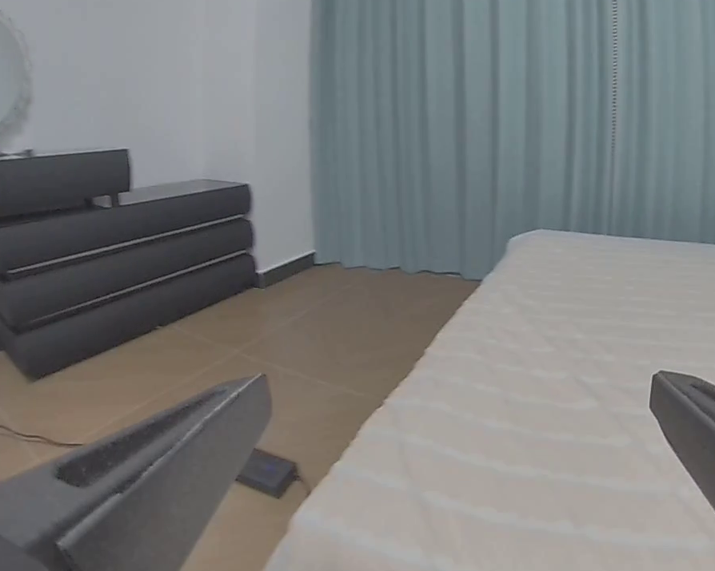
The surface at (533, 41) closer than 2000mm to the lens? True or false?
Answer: True
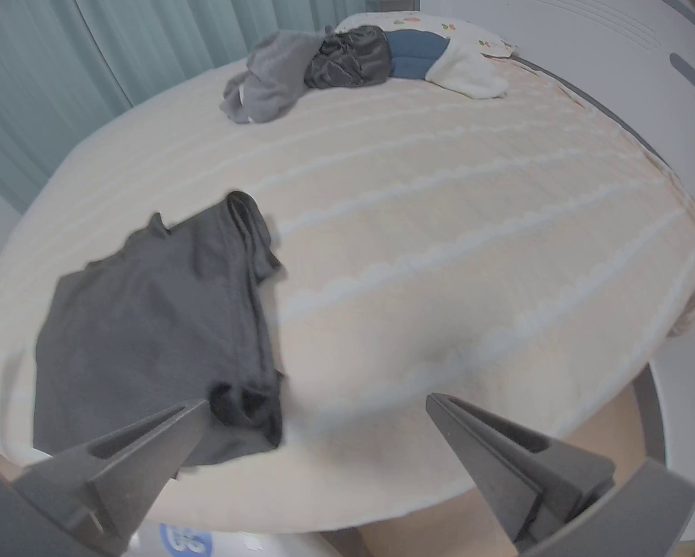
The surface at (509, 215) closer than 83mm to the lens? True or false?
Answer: False
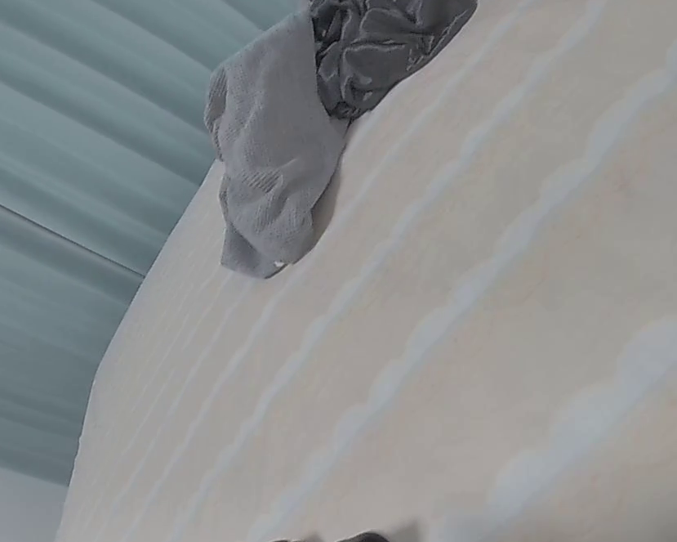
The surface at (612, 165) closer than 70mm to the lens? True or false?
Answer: False
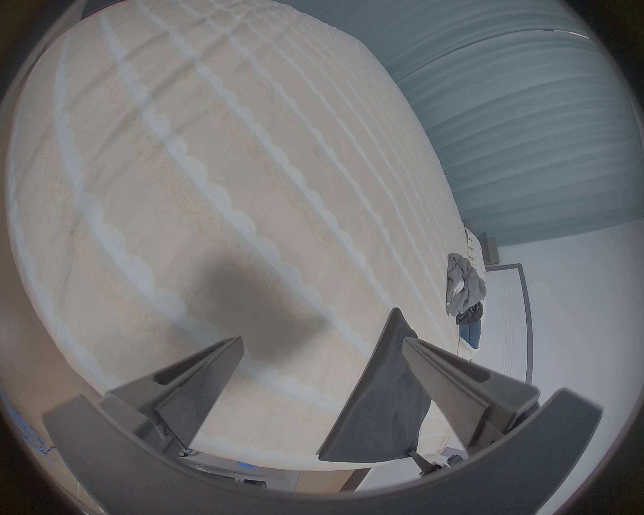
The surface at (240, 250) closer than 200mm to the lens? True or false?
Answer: True
